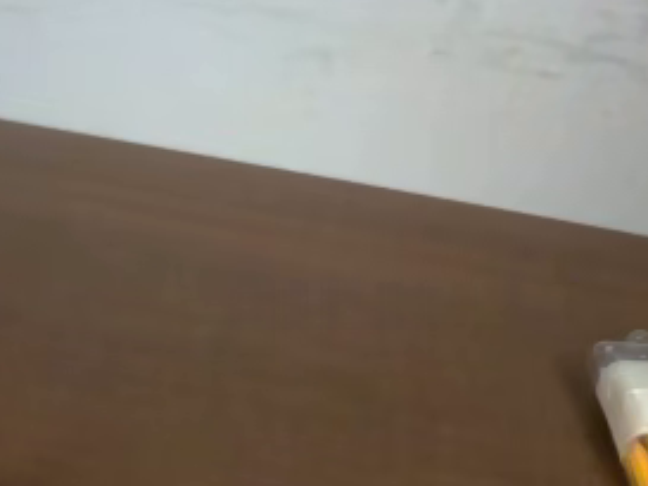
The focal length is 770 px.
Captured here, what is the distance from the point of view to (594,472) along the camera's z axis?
364 millimetres

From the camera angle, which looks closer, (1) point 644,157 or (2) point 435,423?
(2) point 435,423

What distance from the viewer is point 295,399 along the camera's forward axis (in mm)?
385

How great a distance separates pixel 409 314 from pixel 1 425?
0.770 ft

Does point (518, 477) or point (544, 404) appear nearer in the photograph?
point (518, 477)

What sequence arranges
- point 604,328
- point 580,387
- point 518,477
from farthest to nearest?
point 604,328, point 580,387, point 518,477

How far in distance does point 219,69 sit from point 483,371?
33.3 cm

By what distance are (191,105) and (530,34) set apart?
27.4 centimetres

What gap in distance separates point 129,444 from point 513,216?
379 mm

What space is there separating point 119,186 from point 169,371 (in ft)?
0.724

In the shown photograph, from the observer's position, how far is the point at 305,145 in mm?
636

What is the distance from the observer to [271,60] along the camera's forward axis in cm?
60.9

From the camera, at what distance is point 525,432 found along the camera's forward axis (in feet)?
1.260

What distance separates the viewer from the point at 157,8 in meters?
0.604

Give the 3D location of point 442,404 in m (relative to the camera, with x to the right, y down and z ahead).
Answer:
(0.062, 0.083, 0.395)

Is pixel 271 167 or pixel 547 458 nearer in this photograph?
pixel 547 458

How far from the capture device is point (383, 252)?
1.749ft

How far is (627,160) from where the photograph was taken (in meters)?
0.598

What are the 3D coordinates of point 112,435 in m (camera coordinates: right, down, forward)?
(-0.094, 0.087, 0.348)

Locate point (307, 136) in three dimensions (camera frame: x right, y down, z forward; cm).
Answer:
(-1.3, -8.7, 63.2)

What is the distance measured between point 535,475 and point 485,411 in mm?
46

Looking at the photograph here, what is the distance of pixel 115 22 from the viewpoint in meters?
0.614

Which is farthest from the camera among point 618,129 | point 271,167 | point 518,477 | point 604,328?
point 271,167
